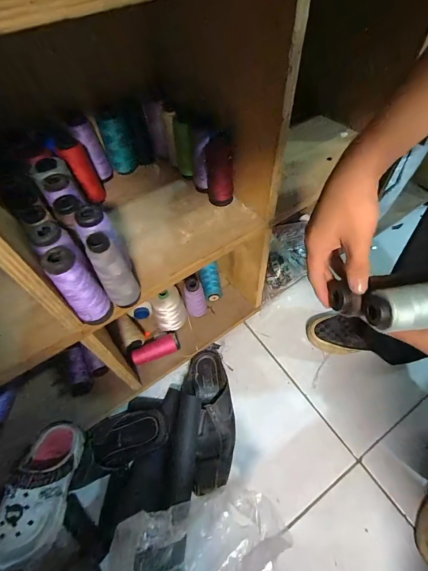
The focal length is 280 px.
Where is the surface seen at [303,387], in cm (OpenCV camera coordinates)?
(20.9, 23.7, 66.0)

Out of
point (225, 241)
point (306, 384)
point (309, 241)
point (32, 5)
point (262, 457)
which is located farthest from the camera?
point (306, 384)

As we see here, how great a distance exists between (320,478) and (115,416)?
445 mm

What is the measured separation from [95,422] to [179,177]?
54.0cm

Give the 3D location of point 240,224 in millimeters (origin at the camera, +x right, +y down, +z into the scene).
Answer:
(45, -104, 485)

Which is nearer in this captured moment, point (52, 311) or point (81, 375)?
point (52, 311)

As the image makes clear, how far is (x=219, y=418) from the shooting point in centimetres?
60.6

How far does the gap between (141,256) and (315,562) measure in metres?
0.608

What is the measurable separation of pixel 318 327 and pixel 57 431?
24.22 inches

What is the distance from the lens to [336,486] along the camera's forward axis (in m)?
0.560

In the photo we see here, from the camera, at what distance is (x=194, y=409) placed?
61.3 centimetres

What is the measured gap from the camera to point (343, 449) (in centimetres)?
58.8

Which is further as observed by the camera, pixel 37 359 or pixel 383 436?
pixel 383 436

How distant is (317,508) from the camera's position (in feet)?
1.779

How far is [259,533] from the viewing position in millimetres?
427

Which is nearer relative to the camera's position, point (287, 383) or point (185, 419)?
point (185, 419)

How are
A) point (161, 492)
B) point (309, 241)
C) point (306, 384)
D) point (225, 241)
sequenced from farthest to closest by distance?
1. point (306, 384)
2. point (161, 492)
3. point (225, 241)
4. point (309, 241)

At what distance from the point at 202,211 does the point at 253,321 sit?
365 millimetres

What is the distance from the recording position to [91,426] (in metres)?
0.599

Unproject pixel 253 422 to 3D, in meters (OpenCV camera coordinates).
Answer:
(0.092, 0.316, 0.653)

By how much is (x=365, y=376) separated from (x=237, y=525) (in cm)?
44.2

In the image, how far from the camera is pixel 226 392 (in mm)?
639

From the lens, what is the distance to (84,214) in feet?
1.099
